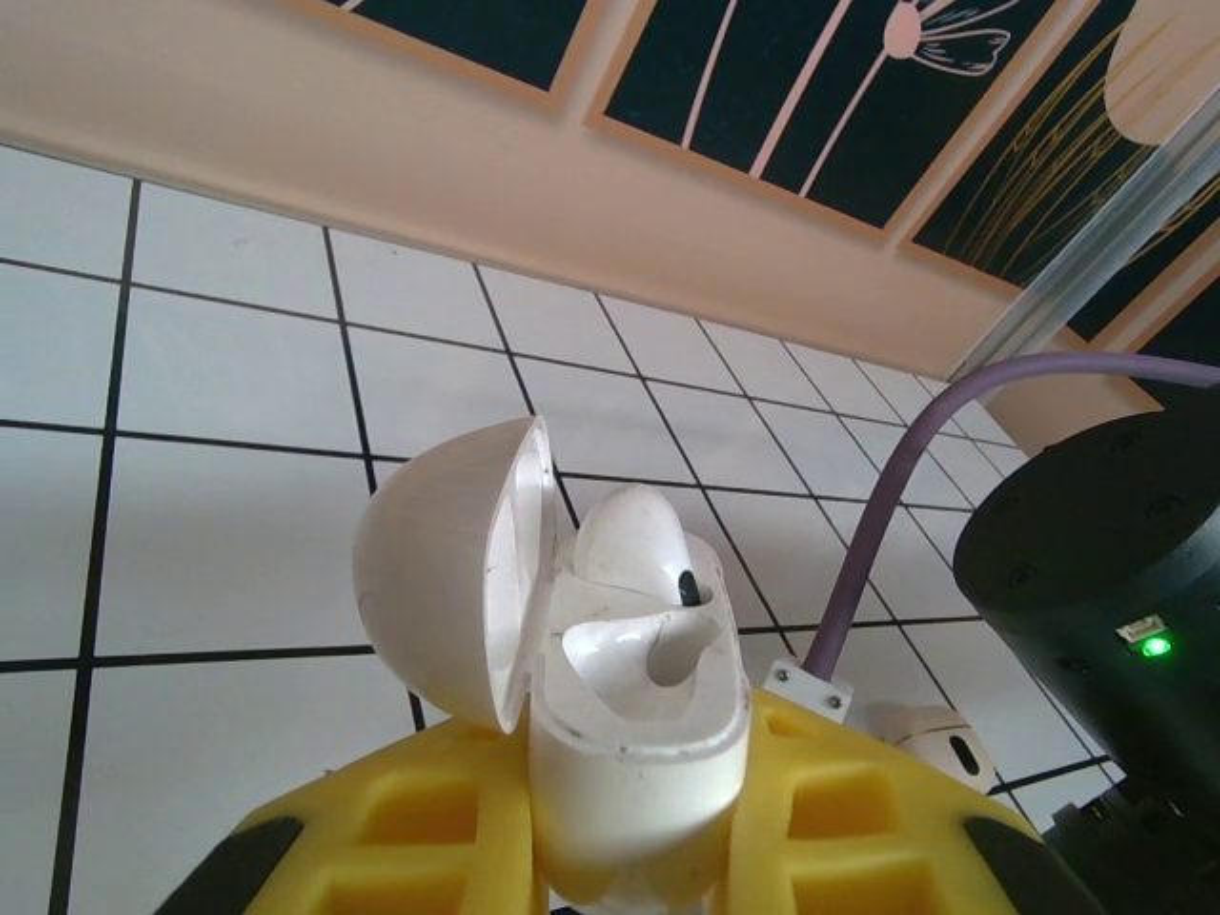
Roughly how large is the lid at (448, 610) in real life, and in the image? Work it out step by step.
Actual size ≈ 2.8 cm
Endpoints: (441, 708), (463, 435)
Size in pixels = sqrt((463 - 441)^2 + (708 - 435)^2) = 274 px
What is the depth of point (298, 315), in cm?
39.2
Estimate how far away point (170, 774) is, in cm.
21.6
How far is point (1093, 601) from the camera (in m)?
0.132
